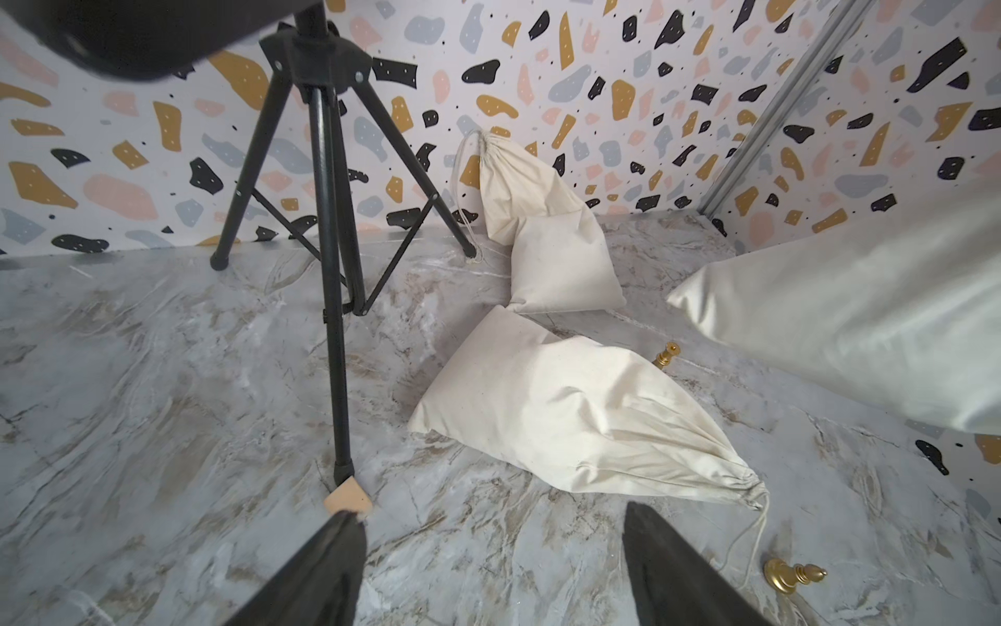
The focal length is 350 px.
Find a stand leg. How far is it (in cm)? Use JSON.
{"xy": [321, 109], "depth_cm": 22.1}
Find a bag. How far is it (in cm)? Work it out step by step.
Pixel: (561, 262)
Opposite edges: (511, 263), (609, 257)
Size in pixels = √((609 - 511)² + (263 - 257)²) = 98 px
Actual size ≈ 13.2 cm
Distance from the camera = focal length · actual size / size in pixels = 350 · 13.2 / 98 = 47.1 cm
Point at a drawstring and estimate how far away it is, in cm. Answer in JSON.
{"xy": [759, 522], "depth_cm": 39.2}
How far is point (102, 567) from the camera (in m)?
0.275
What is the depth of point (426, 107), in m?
0.448
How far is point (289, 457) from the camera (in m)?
0.342
